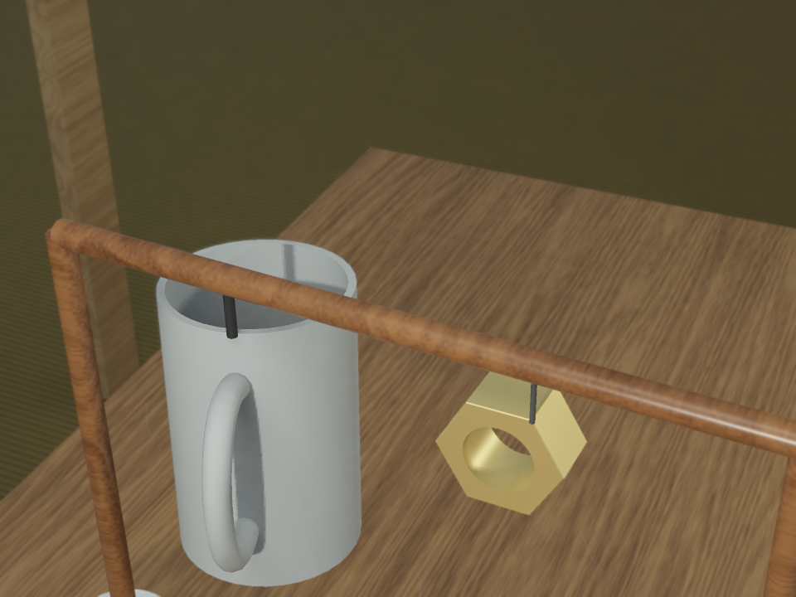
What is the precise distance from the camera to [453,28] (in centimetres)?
343.7

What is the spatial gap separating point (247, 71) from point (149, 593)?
2566 millimetres

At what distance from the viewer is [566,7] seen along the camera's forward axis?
354.7 cm

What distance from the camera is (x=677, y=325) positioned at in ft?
3.92

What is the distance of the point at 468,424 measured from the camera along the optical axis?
42.8 cm

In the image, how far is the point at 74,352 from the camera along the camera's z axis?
0.50 m

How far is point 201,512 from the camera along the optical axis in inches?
19.89

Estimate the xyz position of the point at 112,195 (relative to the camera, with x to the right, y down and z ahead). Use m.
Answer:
(-0.425, -0.154, 2.017)

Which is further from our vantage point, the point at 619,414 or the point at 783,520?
the point at 619,414

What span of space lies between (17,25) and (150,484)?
107.68 inches

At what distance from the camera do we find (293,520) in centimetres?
50.0

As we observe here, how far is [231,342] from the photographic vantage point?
0.46 meters

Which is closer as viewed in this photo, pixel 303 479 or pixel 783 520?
pixel 783 520

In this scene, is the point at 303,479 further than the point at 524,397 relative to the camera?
Yes

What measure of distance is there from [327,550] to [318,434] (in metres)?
0.05

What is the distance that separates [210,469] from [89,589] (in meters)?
0.53

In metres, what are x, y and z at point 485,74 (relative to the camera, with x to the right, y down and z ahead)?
(0.206, -0.529, 3.192)
